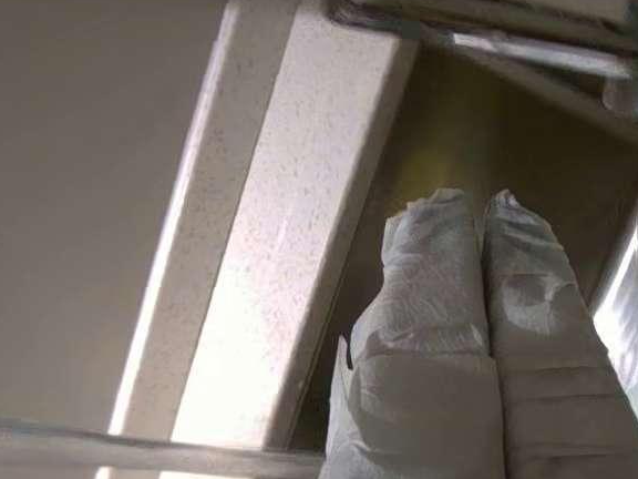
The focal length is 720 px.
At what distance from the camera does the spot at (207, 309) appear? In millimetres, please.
621 mm

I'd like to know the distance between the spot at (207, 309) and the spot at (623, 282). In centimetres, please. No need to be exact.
34 cm

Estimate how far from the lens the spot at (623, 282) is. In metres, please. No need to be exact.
0.47 m

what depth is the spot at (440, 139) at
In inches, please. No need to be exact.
17 in

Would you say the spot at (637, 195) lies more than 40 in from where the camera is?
no

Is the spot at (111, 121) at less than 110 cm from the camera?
yes

